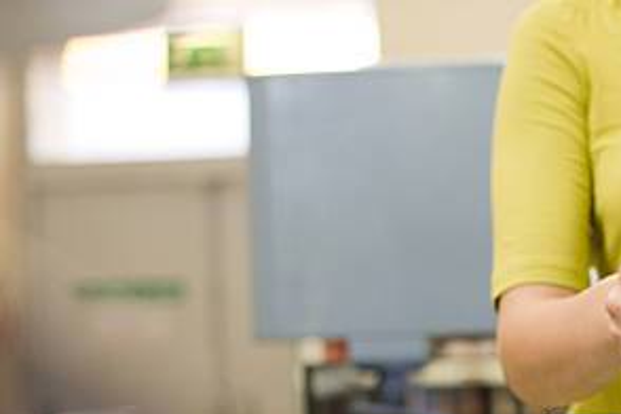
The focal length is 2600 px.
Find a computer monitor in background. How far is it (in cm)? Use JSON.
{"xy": [372, 203], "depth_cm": 397.8}
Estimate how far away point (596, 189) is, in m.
2.316
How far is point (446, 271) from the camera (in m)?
4.047
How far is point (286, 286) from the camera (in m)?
3.990
